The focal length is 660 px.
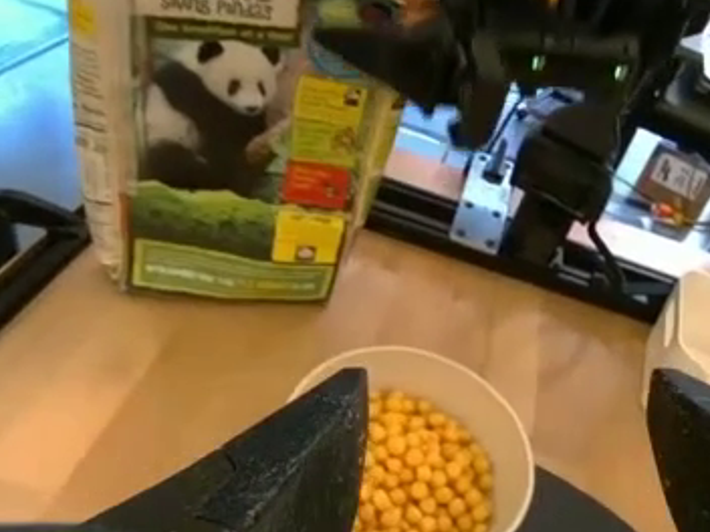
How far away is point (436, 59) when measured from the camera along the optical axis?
0.369 meters

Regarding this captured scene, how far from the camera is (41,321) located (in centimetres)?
49.3

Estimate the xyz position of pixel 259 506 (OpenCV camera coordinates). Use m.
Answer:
(-0.009, 0.023, 0.064)

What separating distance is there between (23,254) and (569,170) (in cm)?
43.9

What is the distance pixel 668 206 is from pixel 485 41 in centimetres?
275.8

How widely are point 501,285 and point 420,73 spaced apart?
0.982 feet

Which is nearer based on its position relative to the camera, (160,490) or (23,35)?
(160,490)

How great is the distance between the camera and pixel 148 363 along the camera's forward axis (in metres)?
0.482

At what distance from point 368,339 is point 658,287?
31.9 cm

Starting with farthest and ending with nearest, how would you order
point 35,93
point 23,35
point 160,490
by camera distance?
point 23,35 → point 35,93 → point 160,490

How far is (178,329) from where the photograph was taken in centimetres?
51.2

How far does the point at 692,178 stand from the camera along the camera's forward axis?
8.737 ft

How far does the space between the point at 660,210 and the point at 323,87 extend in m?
2.735

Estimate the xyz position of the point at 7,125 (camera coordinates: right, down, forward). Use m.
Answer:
(-1.076, -0.438, 2.210)

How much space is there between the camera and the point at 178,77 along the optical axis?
1.411 ft

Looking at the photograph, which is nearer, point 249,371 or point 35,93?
point 249,371

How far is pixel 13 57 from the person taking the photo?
2533 millimetres

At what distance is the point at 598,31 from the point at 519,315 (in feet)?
0.941

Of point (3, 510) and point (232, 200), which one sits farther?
point (232, 200)

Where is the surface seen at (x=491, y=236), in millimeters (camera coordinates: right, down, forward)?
(140, -30, 654)

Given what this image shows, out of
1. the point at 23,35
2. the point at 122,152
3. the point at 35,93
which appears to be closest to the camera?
the point at 122,152

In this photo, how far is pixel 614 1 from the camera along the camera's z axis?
1.231ft

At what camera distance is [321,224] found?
0.506m
